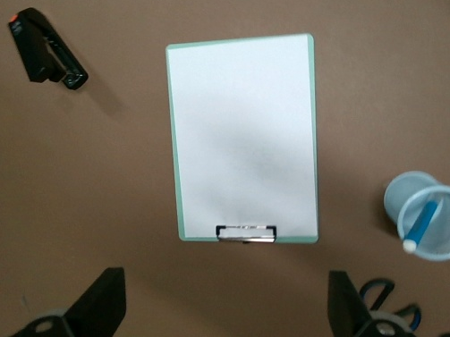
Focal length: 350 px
<question>Looking at the image, does the blue marker seen at (422, 224) sit to the right of the end effector?</question>
<answer>yes</answer>
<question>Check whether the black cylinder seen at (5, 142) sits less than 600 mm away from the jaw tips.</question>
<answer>I don't see a black cylinder.</answer>
<question>Give the pixel coordinates of the white clipboard.</question>
<answer>(243, 133)</answer>
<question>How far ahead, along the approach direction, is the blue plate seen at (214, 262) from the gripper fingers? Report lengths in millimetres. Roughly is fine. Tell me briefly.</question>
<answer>I don't see a blue plate.</answer>
